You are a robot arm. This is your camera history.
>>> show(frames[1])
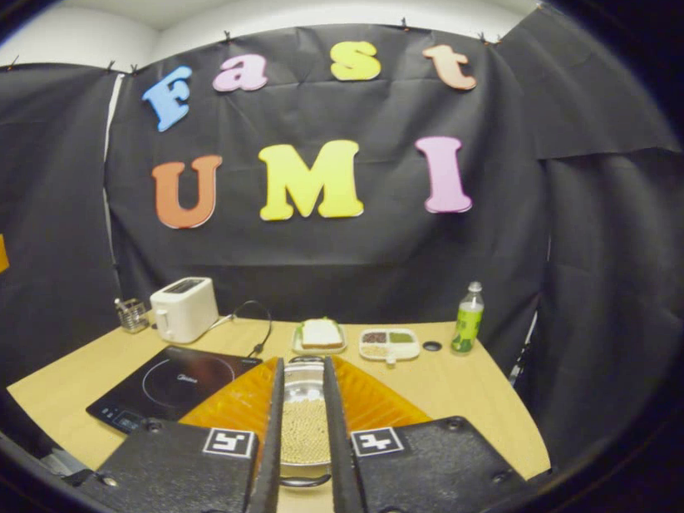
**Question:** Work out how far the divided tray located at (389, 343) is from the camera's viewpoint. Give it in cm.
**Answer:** 68.3 cm.

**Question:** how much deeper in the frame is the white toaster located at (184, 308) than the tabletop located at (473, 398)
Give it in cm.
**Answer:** 18.6 cm.

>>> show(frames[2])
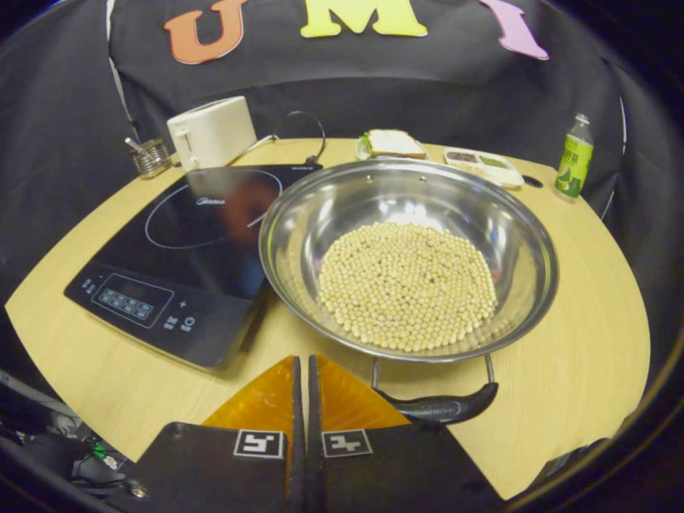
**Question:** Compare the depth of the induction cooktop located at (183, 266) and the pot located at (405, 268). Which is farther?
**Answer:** The pot.

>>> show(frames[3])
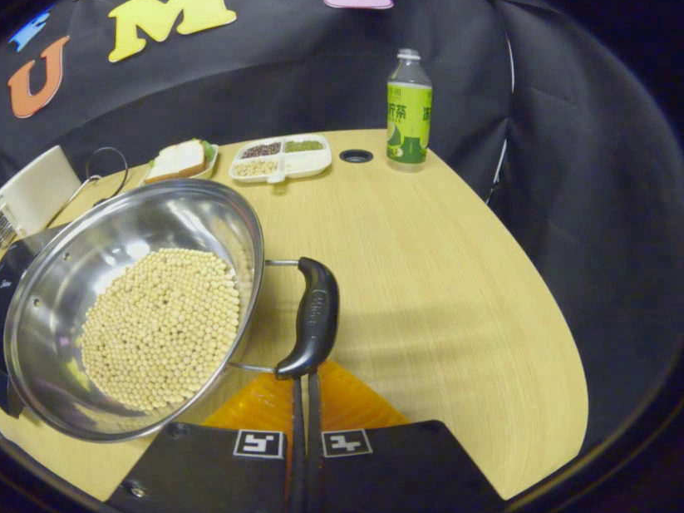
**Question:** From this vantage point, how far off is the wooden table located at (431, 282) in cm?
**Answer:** 23.1 cm.

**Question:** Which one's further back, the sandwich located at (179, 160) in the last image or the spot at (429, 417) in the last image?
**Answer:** The sandwich located at (179, 160) in the last image.

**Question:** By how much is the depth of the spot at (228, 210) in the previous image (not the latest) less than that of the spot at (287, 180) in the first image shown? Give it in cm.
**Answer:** 59.1 cm.

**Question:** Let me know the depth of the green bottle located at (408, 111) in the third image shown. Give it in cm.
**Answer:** 29.8 cm.

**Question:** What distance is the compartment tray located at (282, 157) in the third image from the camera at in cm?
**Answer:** 39.1 cm.

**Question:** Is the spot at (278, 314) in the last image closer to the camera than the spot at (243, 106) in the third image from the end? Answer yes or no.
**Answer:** Yes.

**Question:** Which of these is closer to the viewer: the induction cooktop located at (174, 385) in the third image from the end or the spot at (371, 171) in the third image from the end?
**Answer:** The induction cooktop located at (174, 385) in the third image from the end.

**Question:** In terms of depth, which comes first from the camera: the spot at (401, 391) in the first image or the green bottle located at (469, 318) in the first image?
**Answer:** The spot at (401, 391) in the first image.

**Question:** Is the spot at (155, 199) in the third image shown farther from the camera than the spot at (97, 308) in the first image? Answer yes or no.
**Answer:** No.

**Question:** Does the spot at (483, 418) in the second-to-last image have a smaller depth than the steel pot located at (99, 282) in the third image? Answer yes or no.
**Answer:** Yes.

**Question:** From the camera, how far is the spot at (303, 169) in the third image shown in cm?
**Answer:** 36.7 cm.

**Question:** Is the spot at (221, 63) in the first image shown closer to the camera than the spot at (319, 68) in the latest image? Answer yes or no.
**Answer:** No.

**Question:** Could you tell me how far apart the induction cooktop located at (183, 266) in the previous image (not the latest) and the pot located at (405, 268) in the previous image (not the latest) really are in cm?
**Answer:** 23.1 cm.

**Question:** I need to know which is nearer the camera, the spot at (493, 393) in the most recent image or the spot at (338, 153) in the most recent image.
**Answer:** The spot at (493, 393) in the most recent image.

